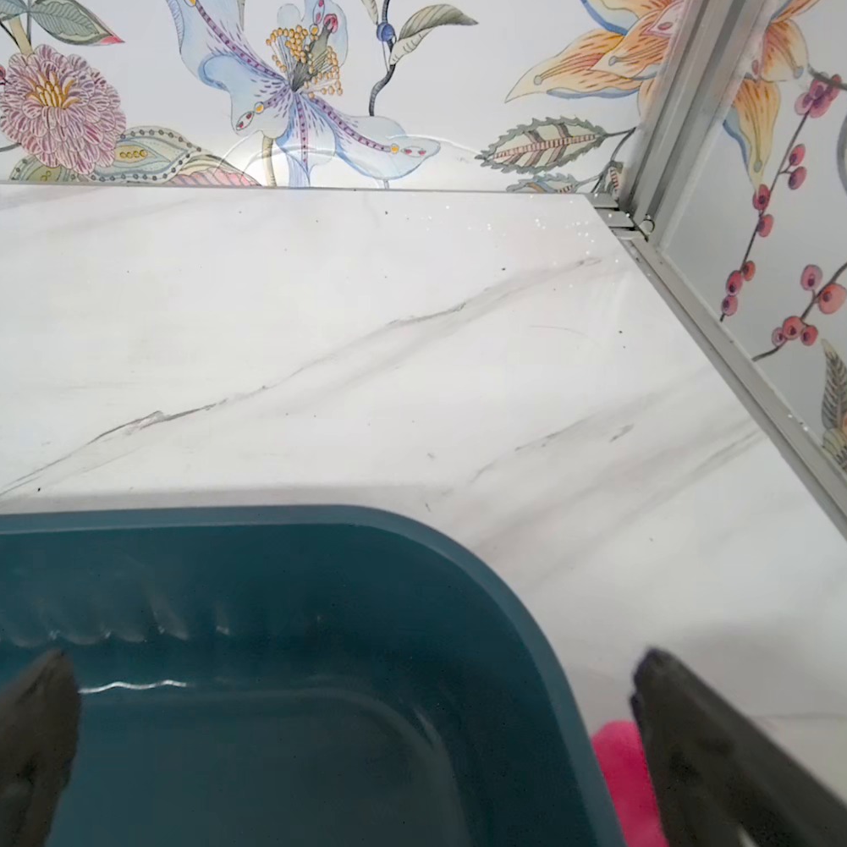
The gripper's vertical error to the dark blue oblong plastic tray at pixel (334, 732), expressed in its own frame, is 0.081 meters down.
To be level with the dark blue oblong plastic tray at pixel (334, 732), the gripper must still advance 0.042 meters.
